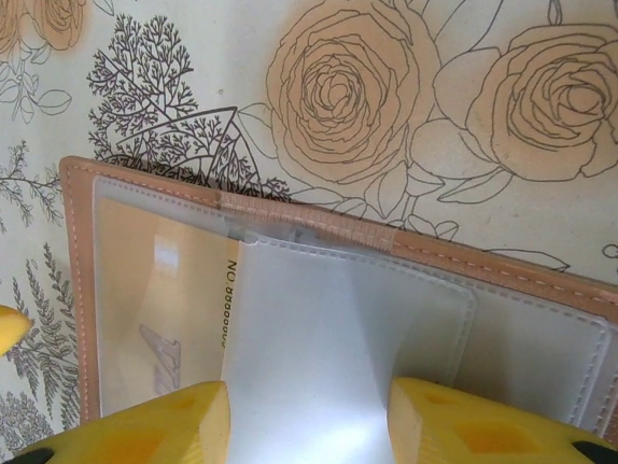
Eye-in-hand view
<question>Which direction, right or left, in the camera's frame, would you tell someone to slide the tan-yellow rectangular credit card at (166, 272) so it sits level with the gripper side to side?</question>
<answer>Right.</answer>
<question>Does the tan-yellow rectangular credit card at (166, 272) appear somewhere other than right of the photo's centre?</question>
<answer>Yes.</answer>
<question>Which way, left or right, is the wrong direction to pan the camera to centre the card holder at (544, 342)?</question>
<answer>Left.</answer>
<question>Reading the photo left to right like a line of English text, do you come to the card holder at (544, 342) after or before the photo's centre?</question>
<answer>After.</answer>
